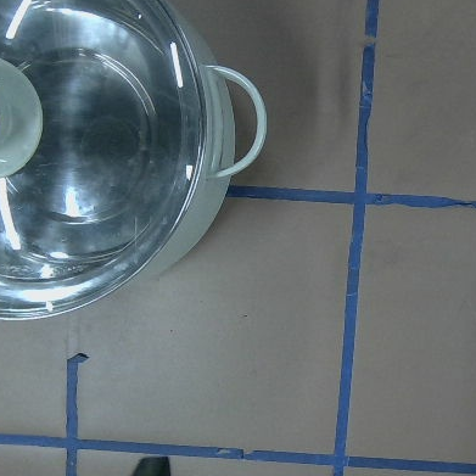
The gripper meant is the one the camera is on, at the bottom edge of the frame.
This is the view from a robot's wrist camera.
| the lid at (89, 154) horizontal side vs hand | Left. |
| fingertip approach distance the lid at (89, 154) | 23 cm. |
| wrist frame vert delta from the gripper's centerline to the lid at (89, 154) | Up by 11 cm. |
